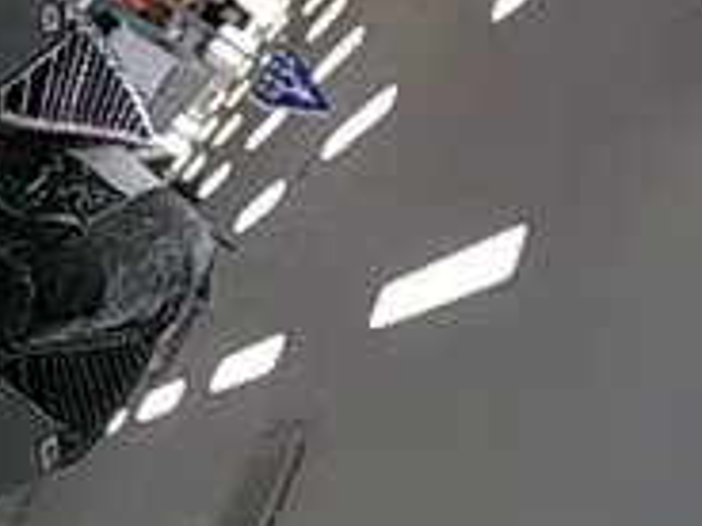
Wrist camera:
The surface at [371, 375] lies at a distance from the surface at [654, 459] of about six feet.
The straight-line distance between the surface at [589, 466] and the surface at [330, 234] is eleven feet.
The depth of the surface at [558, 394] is nine feet.
